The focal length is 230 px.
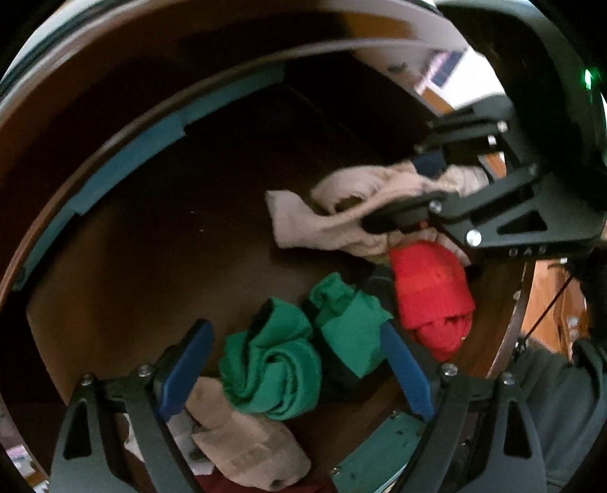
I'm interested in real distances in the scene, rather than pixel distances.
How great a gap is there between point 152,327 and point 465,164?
231 millimetres

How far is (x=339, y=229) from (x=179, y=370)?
10.9 cm

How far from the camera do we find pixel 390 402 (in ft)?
0.45

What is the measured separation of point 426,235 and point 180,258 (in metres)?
0.15

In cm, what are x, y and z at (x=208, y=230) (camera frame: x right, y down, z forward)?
(-6.2, -2.0, 15.4)

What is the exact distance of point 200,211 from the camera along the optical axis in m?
0.16

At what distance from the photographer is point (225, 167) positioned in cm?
16.8

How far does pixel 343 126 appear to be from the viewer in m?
0.20

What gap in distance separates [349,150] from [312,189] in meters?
0.06

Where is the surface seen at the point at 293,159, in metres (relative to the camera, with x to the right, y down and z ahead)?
(-0.003, -0.082, 0.179)

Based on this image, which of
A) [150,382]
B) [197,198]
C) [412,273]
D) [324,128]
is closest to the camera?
[150,382]

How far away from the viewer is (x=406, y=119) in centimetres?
14.2

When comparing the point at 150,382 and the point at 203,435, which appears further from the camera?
the point at 203,435

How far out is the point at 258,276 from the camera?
0.496ft

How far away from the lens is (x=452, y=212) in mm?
85

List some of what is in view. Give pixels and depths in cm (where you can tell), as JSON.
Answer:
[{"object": "open dark wooden drawer", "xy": [144, 235], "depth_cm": 14.5}, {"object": "beige sock", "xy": [247, 444], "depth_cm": 9.6}, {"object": "red garment", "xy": [429, 296]}, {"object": "crumpled green garment", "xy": [281, 368]}]

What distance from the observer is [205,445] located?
96mm
